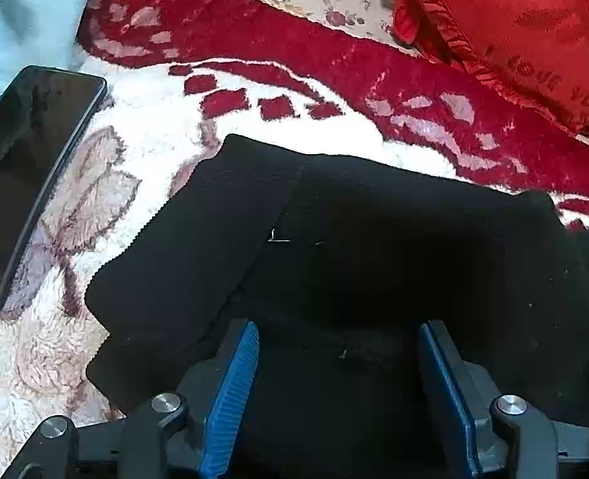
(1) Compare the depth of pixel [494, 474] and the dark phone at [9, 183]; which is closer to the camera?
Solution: Pixel [494, 474].
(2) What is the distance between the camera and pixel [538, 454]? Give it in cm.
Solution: 6 cm.
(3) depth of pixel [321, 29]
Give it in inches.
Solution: 12 in.
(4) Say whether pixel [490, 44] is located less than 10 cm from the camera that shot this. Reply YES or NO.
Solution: NO.
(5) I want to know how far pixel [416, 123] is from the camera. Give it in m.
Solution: 0.22 m.
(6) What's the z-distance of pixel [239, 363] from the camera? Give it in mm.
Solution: 104 mm.
